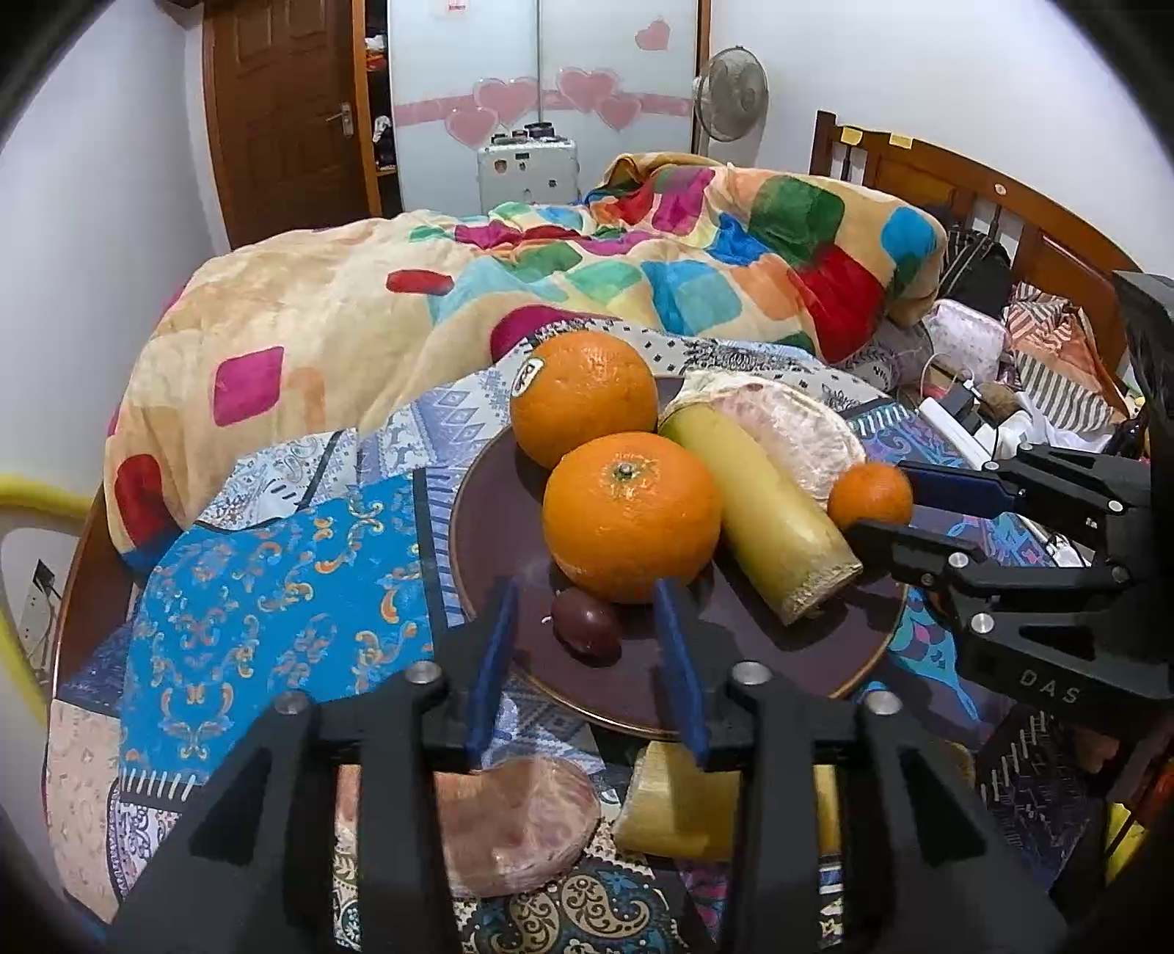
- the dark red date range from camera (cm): 13.9
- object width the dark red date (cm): 2.5
